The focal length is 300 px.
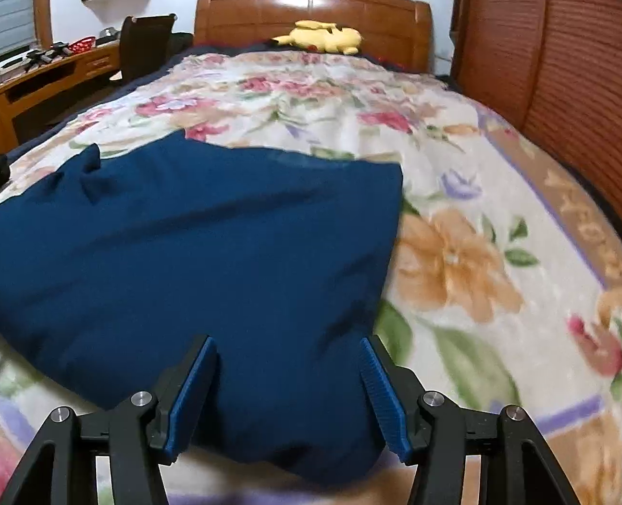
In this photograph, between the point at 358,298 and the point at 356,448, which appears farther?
the point at 358,298

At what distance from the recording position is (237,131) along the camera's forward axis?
423 mm

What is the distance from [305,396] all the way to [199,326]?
2.52 inches

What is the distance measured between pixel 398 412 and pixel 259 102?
24.55 inches

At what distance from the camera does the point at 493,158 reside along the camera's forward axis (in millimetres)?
367

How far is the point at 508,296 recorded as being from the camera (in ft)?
0.647

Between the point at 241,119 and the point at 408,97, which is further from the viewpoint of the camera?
the point at 408,97

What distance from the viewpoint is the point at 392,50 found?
1327mm

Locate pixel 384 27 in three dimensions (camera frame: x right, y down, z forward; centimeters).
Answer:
(43.2, -121.8, 126.1)

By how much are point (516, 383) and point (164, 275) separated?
0.227 m

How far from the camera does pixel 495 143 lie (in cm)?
39.7

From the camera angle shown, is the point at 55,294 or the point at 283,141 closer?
the point at 55,294

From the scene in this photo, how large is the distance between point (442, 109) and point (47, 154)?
78.2 cm

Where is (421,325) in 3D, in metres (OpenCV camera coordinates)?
(0.071, 0.045, 0.178)

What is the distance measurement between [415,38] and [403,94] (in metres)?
1.052

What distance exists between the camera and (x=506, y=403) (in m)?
0.131

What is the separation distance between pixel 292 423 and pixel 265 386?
20 mm

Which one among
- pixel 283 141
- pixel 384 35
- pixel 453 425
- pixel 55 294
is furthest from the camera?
pixel 384 35

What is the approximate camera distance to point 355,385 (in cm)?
11.8

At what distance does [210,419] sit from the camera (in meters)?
0.102

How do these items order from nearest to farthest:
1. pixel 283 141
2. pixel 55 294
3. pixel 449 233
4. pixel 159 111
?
pixel 55 294 < pixel 449 233 < pixel 283 141 < pixel 159 111

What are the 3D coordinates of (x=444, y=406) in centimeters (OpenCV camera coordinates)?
(4.0, 4.4, 7.3)

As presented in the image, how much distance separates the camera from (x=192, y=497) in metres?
0.092
